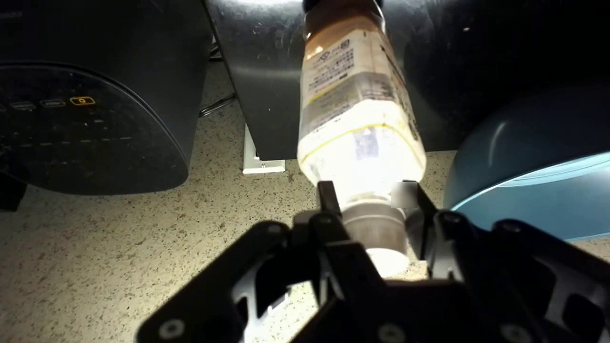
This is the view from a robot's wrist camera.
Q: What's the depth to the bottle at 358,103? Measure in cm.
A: 17.3
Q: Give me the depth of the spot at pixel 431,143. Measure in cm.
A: 48.0
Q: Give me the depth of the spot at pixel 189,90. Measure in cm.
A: 49.8
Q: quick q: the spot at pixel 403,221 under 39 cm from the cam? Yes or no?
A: Yes
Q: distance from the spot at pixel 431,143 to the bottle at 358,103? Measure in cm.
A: 34.0
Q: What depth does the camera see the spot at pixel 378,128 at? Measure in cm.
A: 16.9
